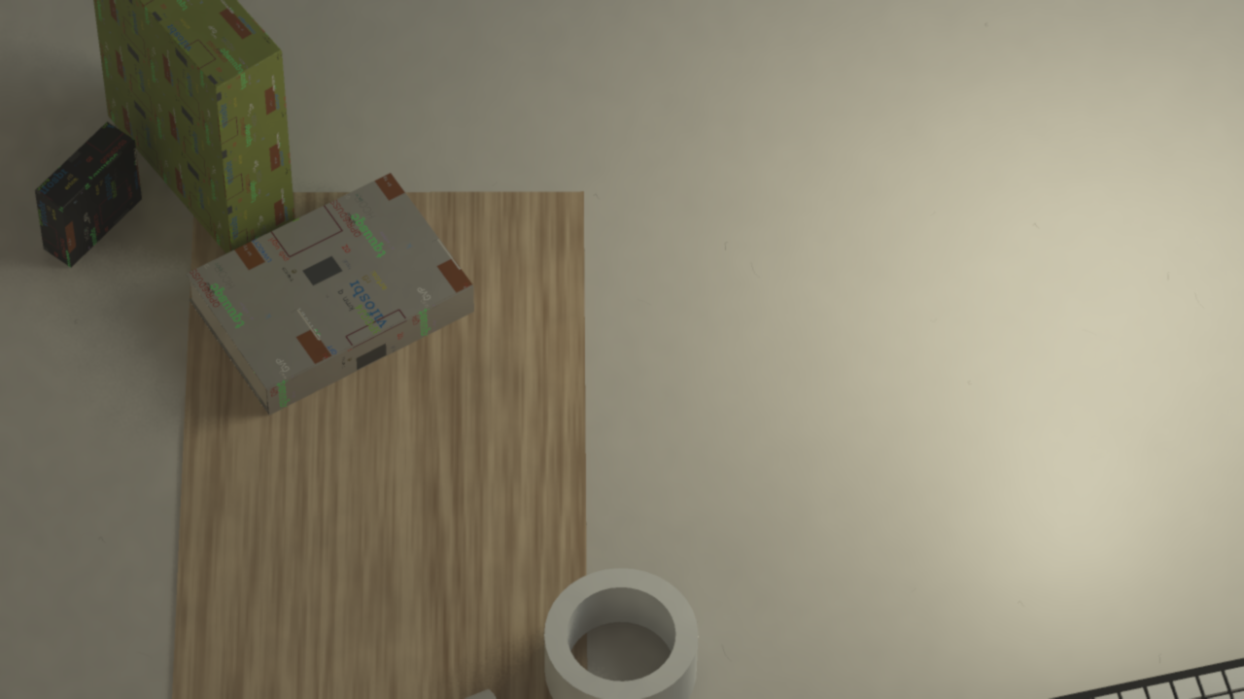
Measure the straight-line distance from the box near x=202, y=108 to the spot at x=490, y=267. I need it in m.
0.27 meters
Find the distance between the book near x=330, y=293 and the camera. I need it in m.
3.77 meters
Along the viewing direction, how far away is the box near x=202, y=108? I need it in m.
3.69 meters
Is the spot at x=47, y=591 more than 2 meters from where the picture was taken? Answer yes or no.
yes
dist the spot at x=304, y=597 to the book near x=330, y=293? I need it in m.
0.24 meters
